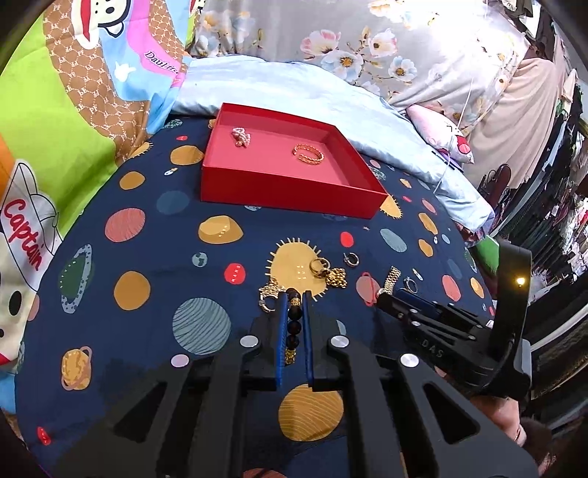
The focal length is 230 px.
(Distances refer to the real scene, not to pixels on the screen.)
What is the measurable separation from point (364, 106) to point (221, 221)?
0.984 meters

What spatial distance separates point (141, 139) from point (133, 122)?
3.5cm

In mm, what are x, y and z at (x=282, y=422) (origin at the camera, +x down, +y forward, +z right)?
(135, 127, -9)

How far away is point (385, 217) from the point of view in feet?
1.127

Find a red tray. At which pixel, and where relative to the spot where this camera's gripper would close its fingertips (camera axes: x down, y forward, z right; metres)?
(283, 188), offset (-0.092, 0.119, -0.012)

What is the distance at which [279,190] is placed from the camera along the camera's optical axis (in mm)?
251

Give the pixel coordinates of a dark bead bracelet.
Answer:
(295, 315)

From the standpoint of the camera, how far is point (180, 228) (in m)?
0.211

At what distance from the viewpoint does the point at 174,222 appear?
0.213 m

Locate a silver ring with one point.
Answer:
(411,284)

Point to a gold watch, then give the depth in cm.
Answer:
[391, 278], 26.1 cm

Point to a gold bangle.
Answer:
(309, 153)

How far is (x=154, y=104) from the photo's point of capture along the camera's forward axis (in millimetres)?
298

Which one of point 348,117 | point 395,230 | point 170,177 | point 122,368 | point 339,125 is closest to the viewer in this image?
point 122,368

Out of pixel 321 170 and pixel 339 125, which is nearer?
pixel 321 170

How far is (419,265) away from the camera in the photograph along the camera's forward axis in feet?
0.967

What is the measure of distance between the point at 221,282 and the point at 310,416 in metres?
0.136

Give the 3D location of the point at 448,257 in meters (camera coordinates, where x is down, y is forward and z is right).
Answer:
(0.034, 0.343, 0.283)

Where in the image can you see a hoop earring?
(352,258)

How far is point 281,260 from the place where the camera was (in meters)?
0.223

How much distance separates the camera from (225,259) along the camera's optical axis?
205 mm

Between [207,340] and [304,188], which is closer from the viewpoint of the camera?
[207,340]

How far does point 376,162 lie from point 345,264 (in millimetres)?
360
